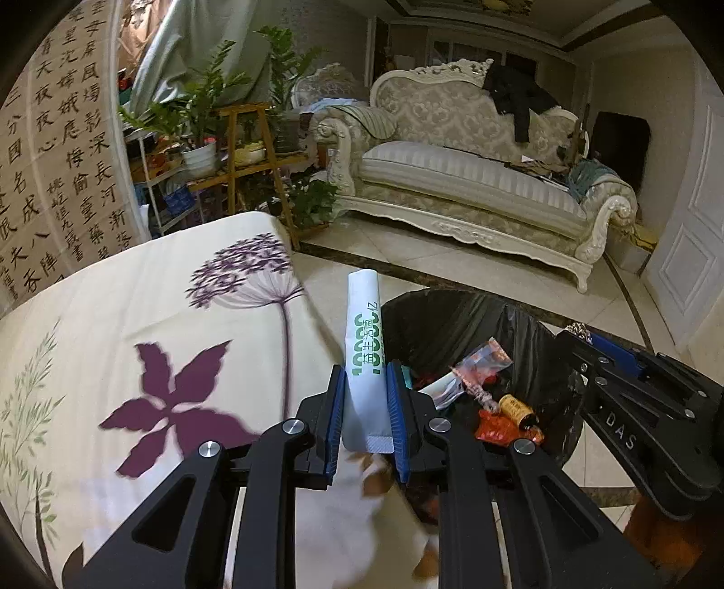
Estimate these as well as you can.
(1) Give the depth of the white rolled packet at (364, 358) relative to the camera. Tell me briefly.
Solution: Looks like 12.0 centimetres.
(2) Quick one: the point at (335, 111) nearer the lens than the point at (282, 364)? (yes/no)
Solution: no
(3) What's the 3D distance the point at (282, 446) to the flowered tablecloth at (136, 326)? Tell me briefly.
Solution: approx 23.0 centimetres
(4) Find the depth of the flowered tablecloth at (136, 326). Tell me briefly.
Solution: Roughly 19.3 centimetres.
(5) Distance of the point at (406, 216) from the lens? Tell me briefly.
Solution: I'd estimate 147.1 centimetres.
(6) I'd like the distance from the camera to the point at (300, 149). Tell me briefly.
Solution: Roughly 115.4 centimetres from the viewpoint.
